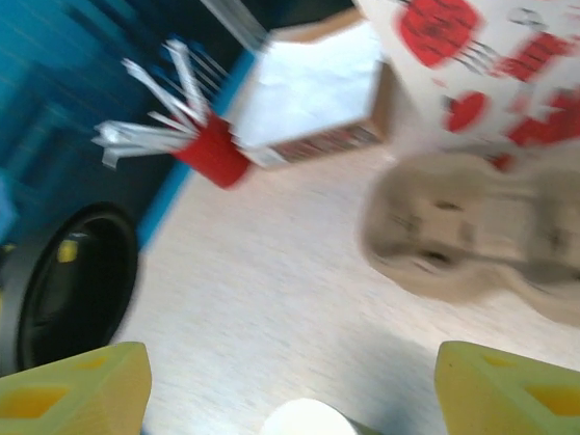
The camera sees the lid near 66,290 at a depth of two hundred four millimetres.
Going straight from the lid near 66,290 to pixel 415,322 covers three hundred two millimetres.
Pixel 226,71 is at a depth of eight hundred fifty-six millimetres.
